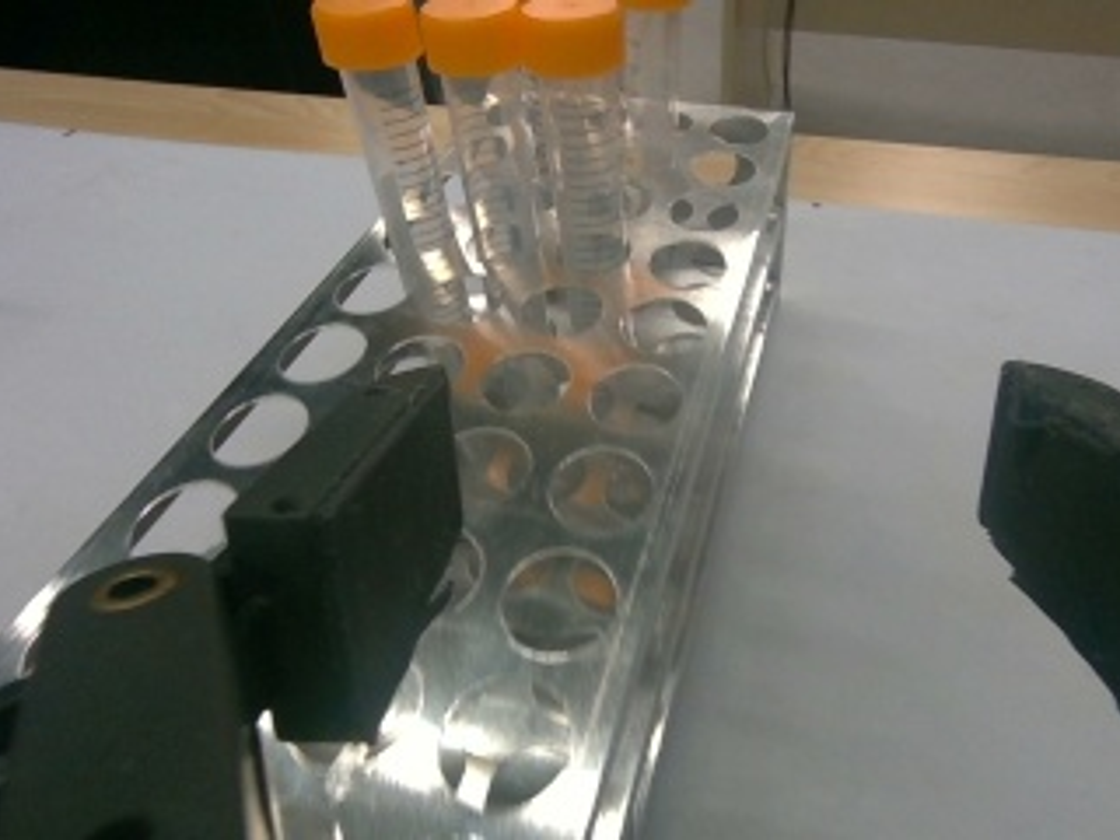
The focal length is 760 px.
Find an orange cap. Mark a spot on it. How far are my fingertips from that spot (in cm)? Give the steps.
Where the fingertips would meet: at (727, 464), depth: about 11.2 cm
Orange cap: at (376, 40), depth: about 15.5 cm
Ahead = object depth - fingertip depth = 15.5 - 11.2 = 4.3 cm
Right of the fingertips: about -6.8 cm
Down from the fingertips: about -8.4 cm
Total distance = sqrt(ahead^2 + right^2 + down^2) = sqrt(4.3^2 + (-6.8)^2 + (-8.4)^2) = 11.6 cm
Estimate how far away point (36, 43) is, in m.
1.238
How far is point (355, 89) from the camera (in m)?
0.163
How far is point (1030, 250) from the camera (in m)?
0.307
